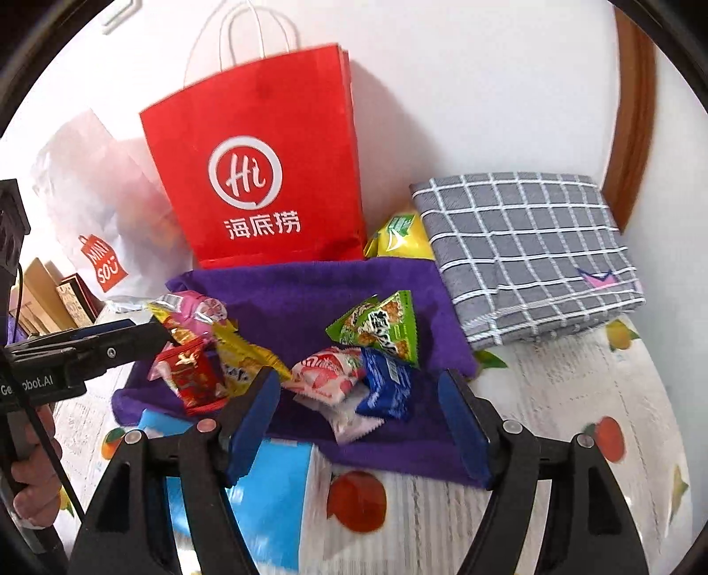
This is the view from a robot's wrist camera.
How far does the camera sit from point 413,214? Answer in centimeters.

Estimated at 34.2 centimeters.

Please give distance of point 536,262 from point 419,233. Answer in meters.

About 0.150 meters apart.

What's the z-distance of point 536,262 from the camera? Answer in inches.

About 10.9 inches.

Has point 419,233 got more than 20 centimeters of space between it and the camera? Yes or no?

yes

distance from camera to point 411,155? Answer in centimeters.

Roughly 33.0 centimeters.

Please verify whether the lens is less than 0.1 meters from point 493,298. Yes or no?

no

